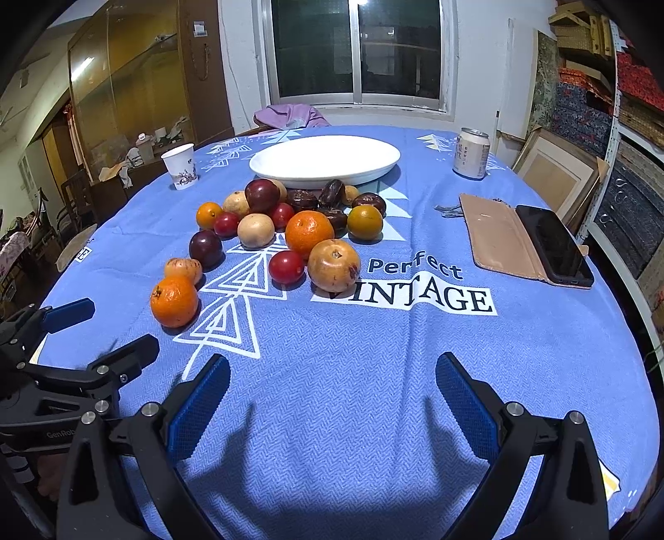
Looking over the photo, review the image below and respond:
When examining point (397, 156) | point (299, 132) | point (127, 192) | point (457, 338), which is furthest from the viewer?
point (127, 192)

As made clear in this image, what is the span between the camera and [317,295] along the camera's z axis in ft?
0.71

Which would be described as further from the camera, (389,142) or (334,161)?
(389,142)

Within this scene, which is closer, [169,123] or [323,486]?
[323,486]

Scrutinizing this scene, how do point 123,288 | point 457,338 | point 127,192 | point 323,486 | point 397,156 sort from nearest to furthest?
point 323,486 < point 457,338 < point 123,288 < point 397,156 < point 127,192

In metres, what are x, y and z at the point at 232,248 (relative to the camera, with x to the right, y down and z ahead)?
(-0.117, -0.040, 0.277)

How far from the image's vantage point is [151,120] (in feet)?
3.51

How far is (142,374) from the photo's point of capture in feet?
0.52

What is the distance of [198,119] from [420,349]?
150.9 centimetres

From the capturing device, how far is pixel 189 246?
9.48 inches

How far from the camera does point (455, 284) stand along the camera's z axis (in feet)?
0.72

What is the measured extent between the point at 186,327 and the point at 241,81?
65.23 inches

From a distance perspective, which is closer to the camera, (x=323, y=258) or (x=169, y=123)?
(x=323, y=258)

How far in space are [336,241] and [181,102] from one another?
140.7 cm

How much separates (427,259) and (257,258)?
0.557ft

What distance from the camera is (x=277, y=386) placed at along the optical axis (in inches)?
6.00

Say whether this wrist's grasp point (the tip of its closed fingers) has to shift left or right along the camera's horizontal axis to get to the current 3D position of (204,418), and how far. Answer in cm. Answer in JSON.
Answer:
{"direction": "left", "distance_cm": 5.1}

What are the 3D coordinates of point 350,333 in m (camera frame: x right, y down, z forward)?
(0.012, 0.036, 0.183)

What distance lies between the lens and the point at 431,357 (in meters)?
0.16

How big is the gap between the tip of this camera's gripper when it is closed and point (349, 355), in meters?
0.04

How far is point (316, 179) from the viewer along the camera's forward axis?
312 millimetres

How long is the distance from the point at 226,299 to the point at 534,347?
272 mm

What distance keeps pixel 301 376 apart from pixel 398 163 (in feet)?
1.40

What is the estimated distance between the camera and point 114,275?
9.95 inches

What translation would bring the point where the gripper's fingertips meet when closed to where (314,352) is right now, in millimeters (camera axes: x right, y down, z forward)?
(-14, 11, 45)

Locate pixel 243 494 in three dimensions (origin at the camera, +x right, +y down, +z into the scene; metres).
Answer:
(-0.050, 0.117, 0.100)

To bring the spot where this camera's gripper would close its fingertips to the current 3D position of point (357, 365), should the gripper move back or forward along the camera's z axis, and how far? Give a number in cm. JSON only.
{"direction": "forward", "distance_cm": 3.5}
